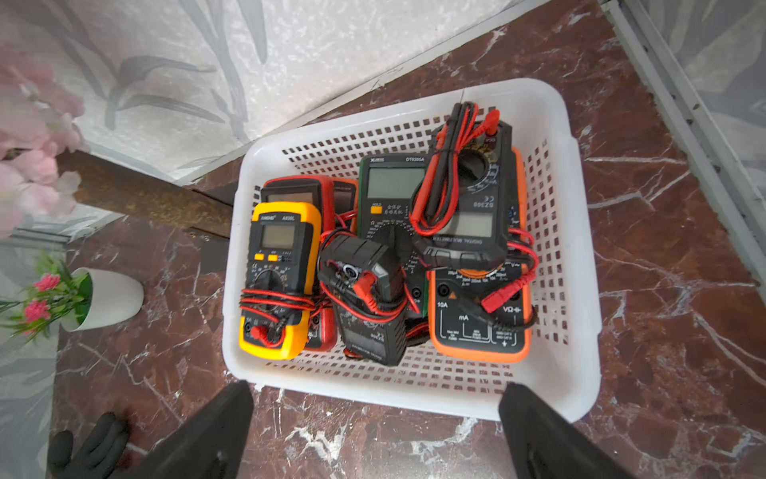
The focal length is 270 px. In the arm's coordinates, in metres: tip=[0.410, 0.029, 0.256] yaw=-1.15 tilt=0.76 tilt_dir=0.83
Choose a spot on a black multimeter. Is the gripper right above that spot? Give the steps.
Black multimeter: pixel (469, 245)
Where the gripper would land: (434, 344)
Error right in the image ≈ 0.033 m
Error up in the image ≈ 0.066 m
Image right, in the arm's axes = (cos(yaw), sin(yaw)) = (cos(-1.15), sin(-1.15)) = (0.408, -0.913)
Image up, in the arm's axes = (-sin(yaw), cos(yaw)) = (0.913, 0.408)
Move = error right × image right + error up × image up = 0.033 × (0.408, -0.913) + 0.066 × (0.913, 0.408) = (0.074, -0.003) m
Target = tip + move = (0.410, 0.029) + (0.074, -0.003) = (0.484, 0.026) m
Distance to move = √(0.074² + (-0.003)²) = 0.074 m
Lined up (within 0.02 m)? 0.074 ≥ 0.02, so no
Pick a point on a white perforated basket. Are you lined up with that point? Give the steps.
White perforated basket: pixel (437, 383)
Where the gripper would land: (434, 344)
Error right in the image ≈ -0.002 m
Error up in the image ≈ -0.034 m
Image right, in the arm's axes = (cos(yaw), sin(yaw)) = (cos(-1.15), sin(-1.15)) = (0.408, -0.913)
Image up, in the arm's axes = (-sin(yaw), cos(yaw)) = (0.913, 0.408)
Move = error right × image right + error up × image up = -0.002 × (0.408, -0.913) + (-0.034) × (0.913, 0.408) = (-0.032, -0.012) m
Target = tip + move = (0.410, 0.029) + (-0.032, -0.012) = (0.378, 0.017) m
Distance to move = √((-0.032)² + (-0.012)²) = 0.034 m
Lined up (within 0.02 m)? 0.034 ≥ 0.02, so no
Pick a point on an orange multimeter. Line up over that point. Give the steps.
Orange multimeter: pixel (474, 335)
Where the gripper would land: (434, 344)
Error right in the image ≈ 0.032 m
Error up in the image ≈ 0.008 m
Image right, in the arm's axes = (cos(yaw), sin(yaw)) = (cos(-1.15), sin(-1.15)) = (0.408, -0.913)
Image up, in the arm's axes = (-sin(yaw), cos(yaw)) = (0.913, 0.408)
Move = error right × image right + error up × image up = 0.032 × (0.408, -0.913) + 0.008 × (0.913, 0.408) = (0.020, -0.026) m
Target = tip + move = (0.410, 0.029) + (0.020, -0.026) = (0.430, 0.003) m
Distance to move = √(0.020² + (-0.026)²) = 0.033 m
Lined up before moving (within 0.02 m)? 0.033 ≥ 0.02, so no
